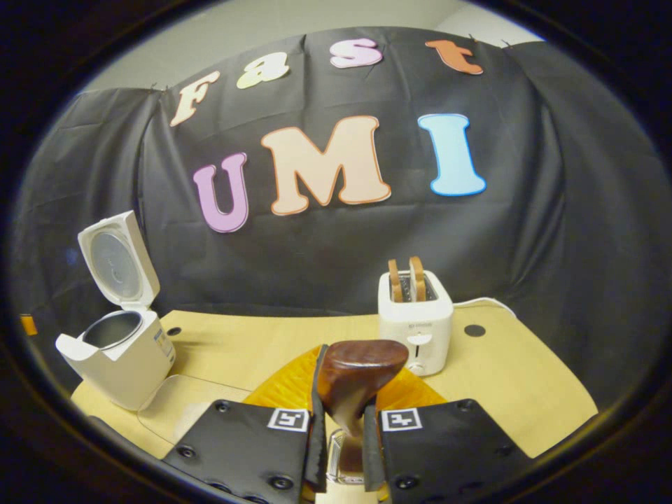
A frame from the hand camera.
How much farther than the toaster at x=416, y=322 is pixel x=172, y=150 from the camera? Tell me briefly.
It's 400 mm deeper.

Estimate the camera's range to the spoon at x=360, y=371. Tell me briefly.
I'd say 68 mm.

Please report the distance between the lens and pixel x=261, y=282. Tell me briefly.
Roughly 760 mm.

